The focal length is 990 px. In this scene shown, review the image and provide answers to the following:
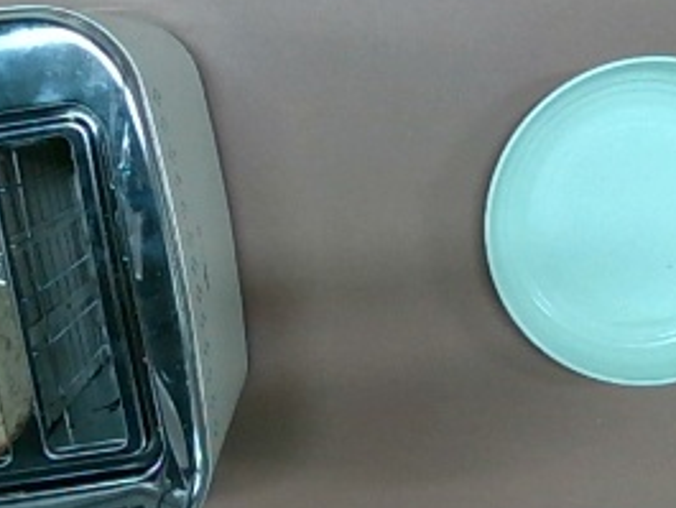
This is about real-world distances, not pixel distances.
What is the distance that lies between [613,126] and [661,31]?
0.209ft

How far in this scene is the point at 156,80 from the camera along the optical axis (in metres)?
0.46

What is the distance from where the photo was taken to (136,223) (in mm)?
423

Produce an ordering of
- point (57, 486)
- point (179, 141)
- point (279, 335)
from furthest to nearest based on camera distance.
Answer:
point (279, 335)
point (179, 141)
point (57, 486)

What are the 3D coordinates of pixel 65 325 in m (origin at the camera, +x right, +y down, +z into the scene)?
(-0.127, 0.033, 0.470)

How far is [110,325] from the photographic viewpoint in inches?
17.02

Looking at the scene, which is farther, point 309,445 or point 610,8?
point 309,445

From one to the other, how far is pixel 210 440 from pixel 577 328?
25.4 cm

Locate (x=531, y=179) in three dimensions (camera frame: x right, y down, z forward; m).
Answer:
(0.116, -0.045, 0.588)

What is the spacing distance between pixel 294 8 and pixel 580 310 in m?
0.25

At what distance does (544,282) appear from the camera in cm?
60.2

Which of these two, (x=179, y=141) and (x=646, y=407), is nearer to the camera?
(x=179, y=141)

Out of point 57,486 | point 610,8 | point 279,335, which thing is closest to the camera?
point 57,486

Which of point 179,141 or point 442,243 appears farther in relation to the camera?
point 442,243

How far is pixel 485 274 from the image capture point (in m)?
0.61

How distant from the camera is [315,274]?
0.61 meters

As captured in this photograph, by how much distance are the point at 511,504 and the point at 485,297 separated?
5.38 inches

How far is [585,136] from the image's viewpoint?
0.58 meters

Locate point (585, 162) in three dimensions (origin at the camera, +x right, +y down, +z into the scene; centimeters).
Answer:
(14.9, -5.5, 58.7)

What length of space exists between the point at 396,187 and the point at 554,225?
9.8 centimetres

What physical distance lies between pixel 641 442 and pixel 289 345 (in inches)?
9.11

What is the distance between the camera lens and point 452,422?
2.061 feet

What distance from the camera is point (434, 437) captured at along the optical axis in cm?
63.1
